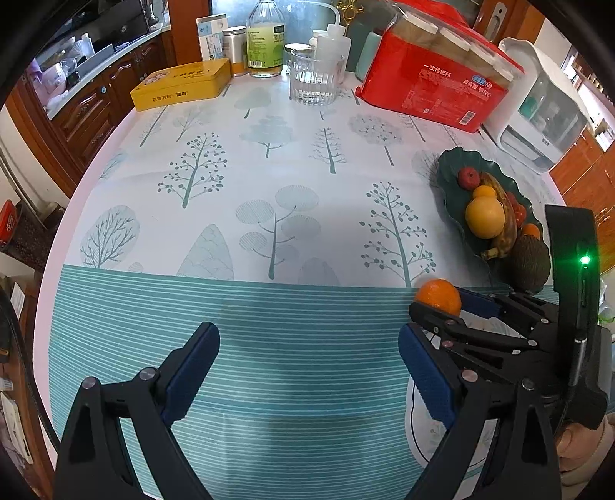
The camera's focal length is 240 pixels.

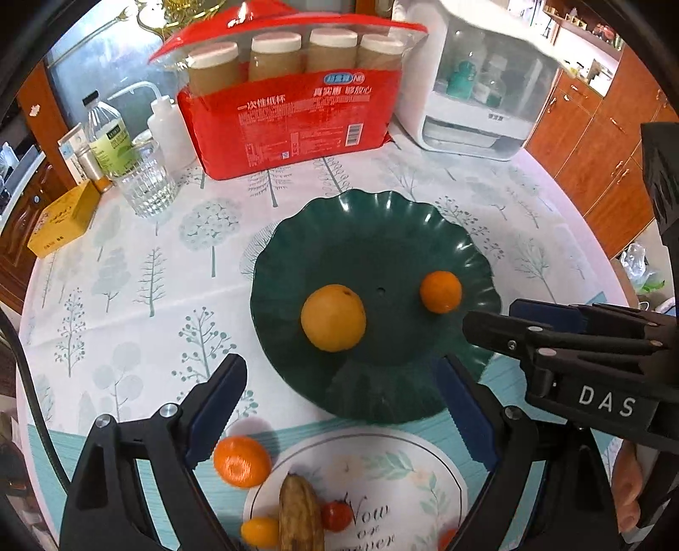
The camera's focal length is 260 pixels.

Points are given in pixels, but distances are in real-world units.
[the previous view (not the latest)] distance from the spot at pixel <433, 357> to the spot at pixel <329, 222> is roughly 17.1 centimeters
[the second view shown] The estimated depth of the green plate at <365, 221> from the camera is 28.3 centimeters.
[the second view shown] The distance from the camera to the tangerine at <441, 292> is 22.1 centimeters.
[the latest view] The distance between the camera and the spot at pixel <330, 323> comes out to 19.1 centimeters.
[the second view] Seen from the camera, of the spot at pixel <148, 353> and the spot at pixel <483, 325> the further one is the spot at pixel <148, 353>.
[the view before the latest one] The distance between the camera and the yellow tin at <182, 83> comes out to 27.7 centimeters.
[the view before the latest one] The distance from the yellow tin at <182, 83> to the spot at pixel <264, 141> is 22.1 centimeters.
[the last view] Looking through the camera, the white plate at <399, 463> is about 18.5 centimeters away.
